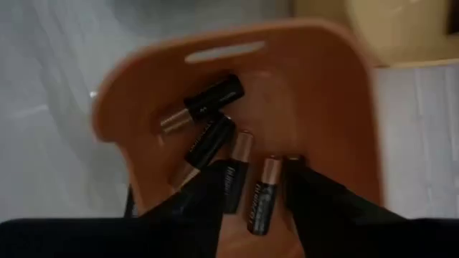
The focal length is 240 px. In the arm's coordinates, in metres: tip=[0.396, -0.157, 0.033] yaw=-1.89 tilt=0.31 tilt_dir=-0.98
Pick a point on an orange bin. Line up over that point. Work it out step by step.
Orange bin: at (337, 107)
Going straight down, the gripper lands at: (246, 162)
Offset right in the image ≈ 0.040 m
Offset up in the image ≈ 0.028 m
Image right, in the arm's axes = (cos(yaw), sin(yaw)) = (cos(-1.89), sin(-1.89)) = (-0.314, -0.949)
Image up, in the arm's axes = (-sin(yaw), cos(yaw)) = (0.949, -0.314)
Move = offset right × image right + offset up × image up = 0.040 × (-0.314, -0.949) + 0.028 × (0.949, -0.314) = (0.014, -0.047) m
Target = tip + move = (0.396, -0.157) + (0.014, -0.047) = (0.410, -0.204) m
Distance to move = √(0.014² + (-0.047)²) = 0.049 m
Lined up before the move (within 0.02 m)? 0.049 ≥ 0.02, so no
